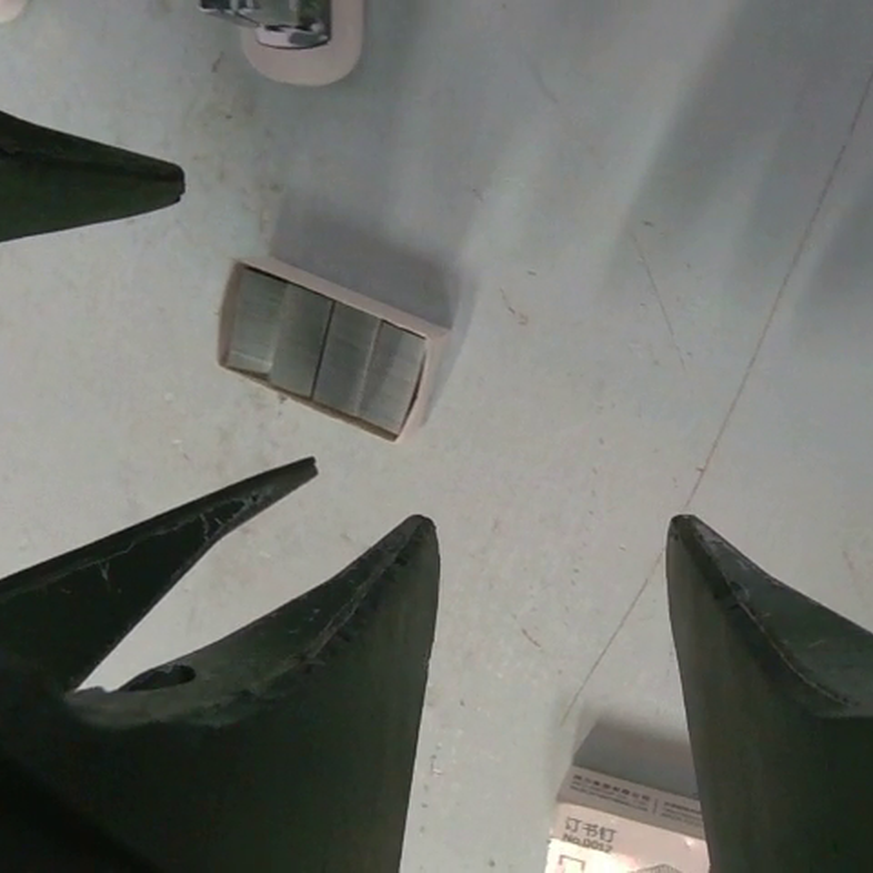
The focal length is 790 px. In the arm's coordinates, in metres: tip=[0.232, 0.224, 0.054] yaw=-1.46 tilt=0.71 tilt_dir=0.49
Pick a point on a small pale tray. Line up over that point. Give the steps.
Small pale tray: at (431, 373)
Spot straight below the gripper: (609, 465)
Gap right in the picture ≈ -0.044 m
Gap up in the picture ≈ 0.022 m
Picture right, in the arm's axes = (cos(yaw), sin(yaw)) = (cos(-1.46), sin(-1.46)) = (0.111, -0.994)
Picture up, in the arm's axes = (-sin(yaw), cos(yaw)) = (0.994, 0.111)
Move = gap right × picture right + gap up × picture up = -0.044 × (0.111, -0.994) + 0.022 × (0.994, 0.111) = (0.017, 0.046) m
Target = tip + move = (0.232, 0.224) + (0.017, 0.046) = (0.249, 0.270) m
Length of the move = √(0.017² + 0.046²) = 0.049 m
Lined up before moving (within 0.02 m)? 0.049 ≥ 0.02, so no
